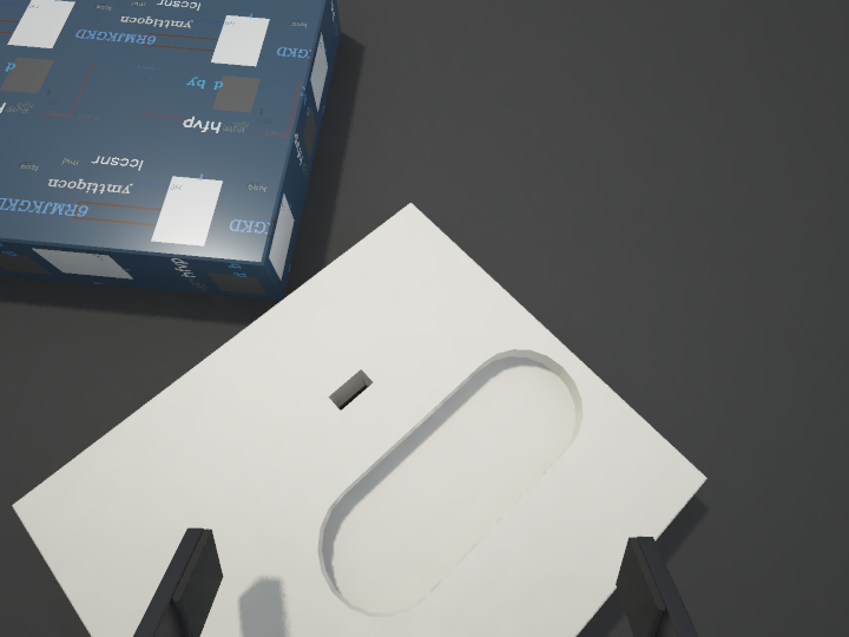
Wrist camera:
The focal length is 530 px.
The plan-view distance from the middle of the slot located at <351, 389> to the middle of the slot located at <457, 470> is 3.9 centimeters.
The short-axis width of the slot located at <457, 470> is 3.5 centimeters.
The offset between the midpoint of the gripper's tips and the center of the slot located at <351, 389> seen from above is 4.9 centimeters.
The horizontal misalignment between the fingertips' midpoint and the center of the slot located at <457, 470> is 2.4 centimeters.
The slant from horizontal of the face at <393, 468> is 0 deg.
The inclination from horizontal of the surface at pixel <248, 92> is 0 deg.
